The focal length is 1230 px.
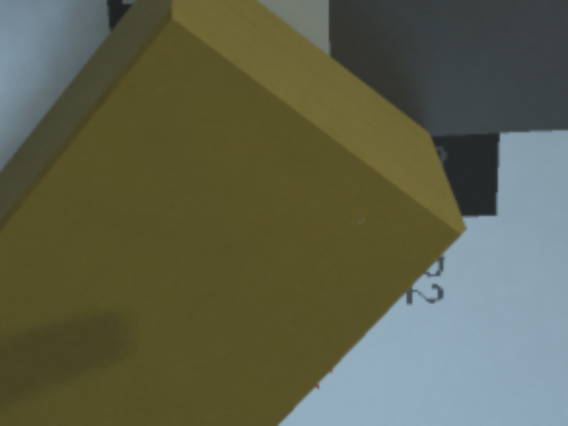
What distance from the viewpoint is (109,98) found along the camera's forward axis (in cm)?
14.8

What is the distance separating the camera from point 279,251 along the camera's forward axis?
158mm

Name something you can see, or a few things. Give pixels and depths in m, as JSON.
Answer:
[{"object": "block", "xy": [146, 286], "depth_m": 0.160}]

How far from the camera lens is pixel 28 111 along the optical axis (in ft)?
0.605

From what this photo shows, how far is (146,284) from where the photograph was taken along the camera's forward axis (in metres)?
0.160

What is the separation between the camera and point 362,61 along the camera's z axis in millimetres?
183
